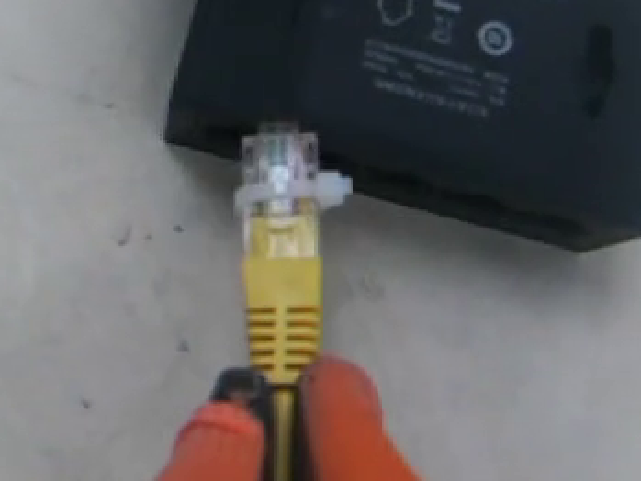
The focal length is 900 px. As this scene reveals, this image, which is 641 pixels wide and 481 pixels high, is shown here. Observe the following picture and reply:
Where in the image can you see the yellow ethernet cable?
[280, 292]

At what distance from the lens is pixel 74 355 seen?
0.498 ft

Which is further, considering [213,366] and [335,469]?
[213,366]

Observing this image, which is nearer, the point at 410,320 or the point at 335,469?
the point at 335,469

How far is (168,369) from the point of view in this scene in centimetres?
15.4

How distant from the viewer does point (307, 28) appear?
14.4 centimetres

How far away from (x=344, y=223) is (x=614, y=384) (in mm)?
58

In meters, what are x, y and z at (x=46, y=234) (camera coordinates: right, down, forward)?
(-0.047, -0.001, 0.154)

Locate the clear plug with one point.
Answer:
(280,167)

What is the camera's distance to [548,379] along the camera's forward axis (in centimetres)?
16.8

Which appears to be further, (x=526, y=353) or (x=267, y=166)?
(x=526, y=353)

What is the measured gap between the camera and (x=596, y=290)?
17.2cm

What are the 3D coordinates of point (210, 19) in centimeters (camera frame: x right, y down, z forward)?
(-1.8, -3.5, 14.2)

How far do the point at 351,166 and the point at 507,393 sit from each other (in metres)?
0.052

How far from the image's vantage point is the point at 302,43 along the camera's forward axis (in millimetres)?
144

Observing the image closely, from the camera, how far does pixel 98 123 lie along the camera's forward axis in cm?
15.8

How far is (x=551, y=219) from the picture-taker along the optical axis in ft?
0.500

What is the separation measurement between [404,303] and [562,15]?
0.057 meters

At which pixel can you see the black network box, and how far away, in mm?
(441, 39), 148 mm

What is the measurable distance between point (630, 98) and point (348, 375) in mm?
74
